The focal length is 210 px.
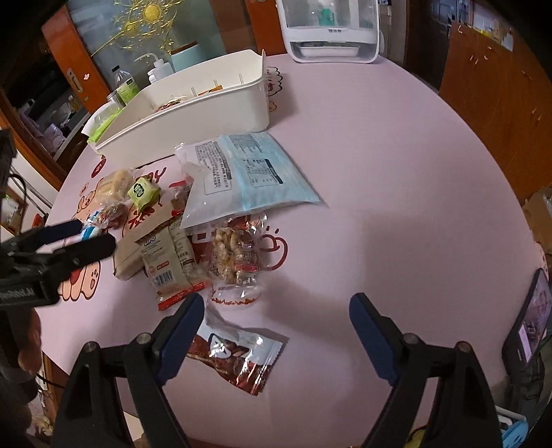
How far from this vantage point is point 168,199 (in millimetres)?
257

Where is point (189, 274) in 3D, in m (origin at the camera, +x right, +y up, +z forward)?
(-0.083, -0.035, 0.187)

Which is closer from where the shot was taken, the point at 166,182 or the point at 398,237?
the point at 398,237

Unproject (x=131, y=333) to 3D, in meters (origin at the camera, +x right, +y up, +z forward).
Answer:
(-0.167, -0.111, 0.181)

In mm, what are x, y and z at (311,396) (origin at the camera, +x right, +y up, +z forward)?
(29, -131, 136)

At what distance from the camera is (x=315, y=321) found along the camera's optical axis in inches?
6.51

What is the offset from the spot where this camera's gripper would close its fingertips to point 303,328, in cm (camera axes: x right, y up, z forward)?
(2.1, -4.0, 3.5)

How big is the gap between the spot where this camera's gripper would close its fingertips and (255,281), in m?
0.064

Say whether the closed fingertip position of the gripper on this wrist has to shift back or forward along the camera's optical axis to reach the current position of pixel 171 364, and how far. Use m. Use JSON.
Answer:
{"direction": "back", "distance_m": 0.063}

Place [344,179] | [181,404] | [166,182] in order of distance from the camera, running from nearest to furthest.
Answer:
[181,404], [344,179], [166,182]

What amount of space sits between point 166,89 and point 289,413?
0.626 meters

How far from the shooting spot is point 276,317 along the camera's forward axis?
0.565 ft

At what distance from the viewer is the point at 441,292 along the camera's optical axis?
5.99 inches

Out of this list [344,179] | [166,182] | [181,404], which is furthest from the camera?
[166,182]

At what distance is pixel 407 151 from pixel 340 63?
1.262ft

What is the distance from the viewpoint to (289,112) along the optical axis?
0.302 meters

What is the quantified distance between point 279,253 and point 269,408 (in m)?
0.144

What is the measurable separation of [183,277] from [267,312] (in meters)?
0.086

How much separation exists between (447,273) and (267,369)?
19.3 centimetres

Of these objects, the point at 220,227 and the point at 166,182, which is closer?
the point at 220,227

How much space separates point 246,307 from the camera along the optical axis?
180 millimetres

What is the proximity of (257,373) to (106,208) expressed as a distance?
295 millimetres

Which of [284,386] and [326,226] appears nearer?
[284,386]

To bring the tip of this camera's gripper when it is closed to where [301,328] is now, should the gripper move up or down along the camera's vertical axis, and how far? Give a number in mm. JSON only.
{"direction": "down", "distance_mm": 40}

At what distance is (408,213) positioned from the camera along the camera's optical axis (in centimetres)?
19.3

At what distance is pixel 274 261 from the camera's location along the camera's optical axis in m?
0.195

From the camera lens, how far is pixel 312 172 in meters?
0.235
